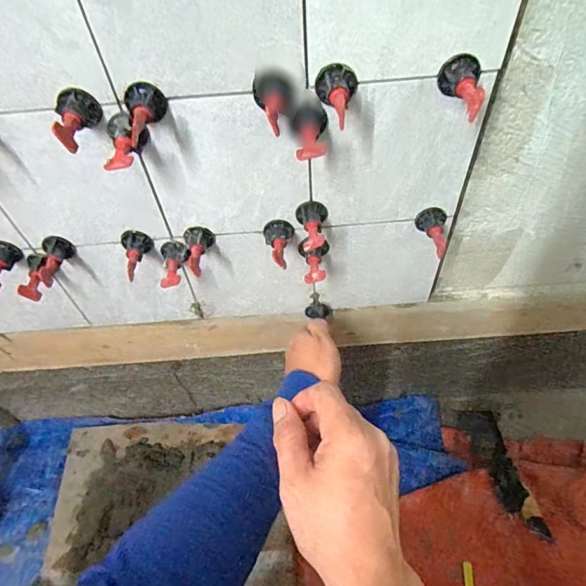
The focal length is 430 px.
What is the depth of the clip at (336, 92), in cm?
31.9
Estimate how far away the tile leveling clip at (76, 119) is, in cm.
32.4
